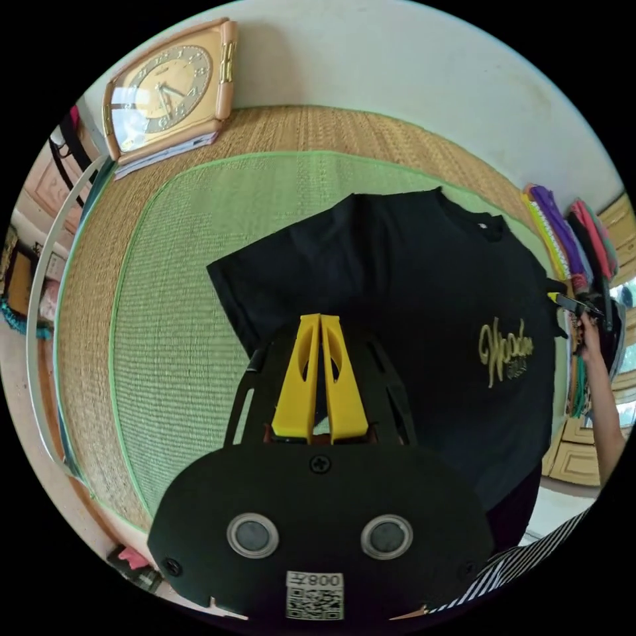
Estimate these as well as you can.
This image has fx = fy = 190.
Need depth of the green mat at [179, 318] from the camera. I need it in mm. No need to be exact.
177 millimetres

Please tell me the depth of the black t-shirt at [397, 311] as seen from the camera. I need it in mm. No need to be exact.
201 millimetres

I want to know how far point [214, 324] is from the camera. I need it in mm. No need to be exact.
181 millimetres

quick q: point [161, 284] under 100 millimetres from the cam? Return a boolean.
false

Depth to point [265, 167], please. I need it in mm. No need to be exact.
220 millimetres

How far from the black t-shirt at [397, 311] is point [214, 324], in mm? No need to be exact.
204 millimetres

